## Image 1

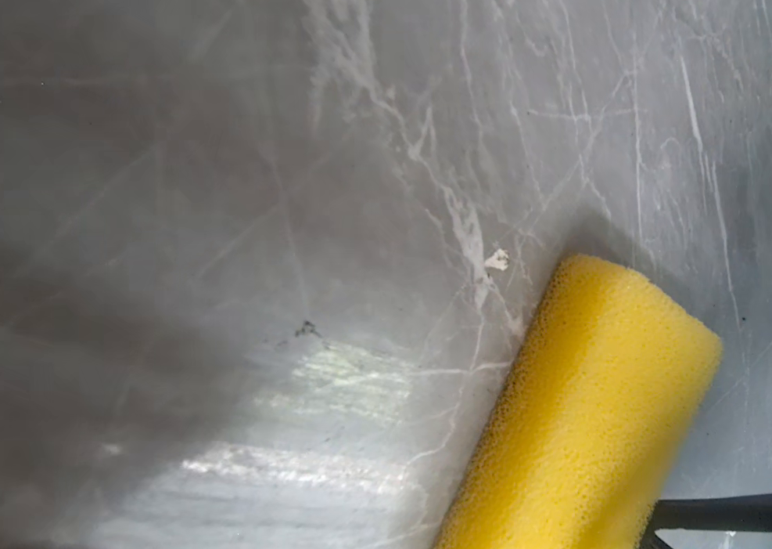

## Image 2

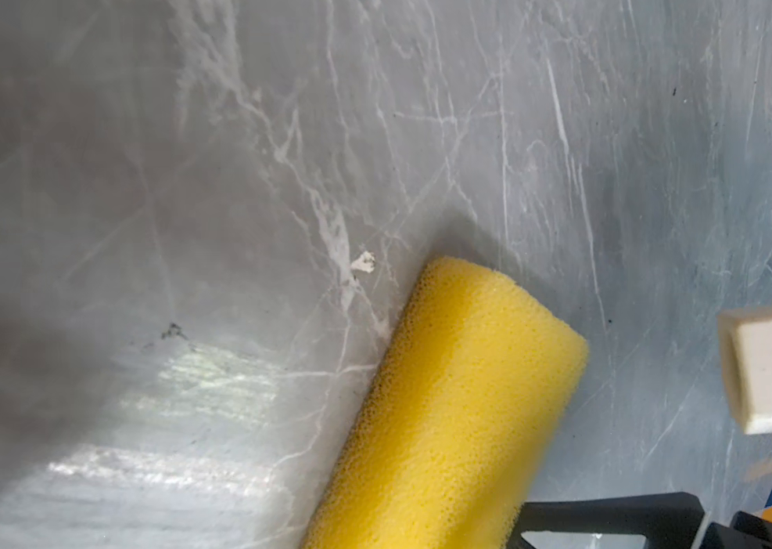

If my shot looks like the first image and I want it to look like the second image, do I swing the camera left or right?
right
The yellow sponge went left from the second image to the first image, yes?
no
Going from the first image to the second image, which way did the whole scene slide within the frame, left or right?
left
